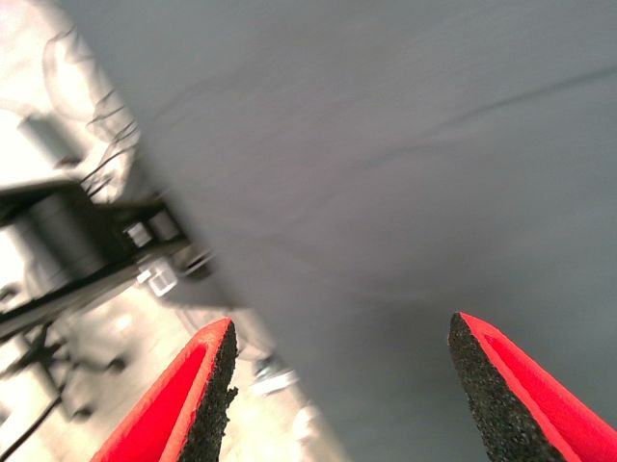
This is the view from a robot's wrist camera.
1. What's the range from the camera to the spot at pixel <151, 135>? Roughly is fine.
11 inches
2. Is the spot at pixel <557, 116> set back farther from the camera than the spot at pixel <352, 179>? Write 1 for yes and 0 for no.
0
3. If you measured straight from the spot at pixel <260, 296> to the spot at pixel <403, 390> with a ruler, what would you get? Roughly is fine.
5 inches
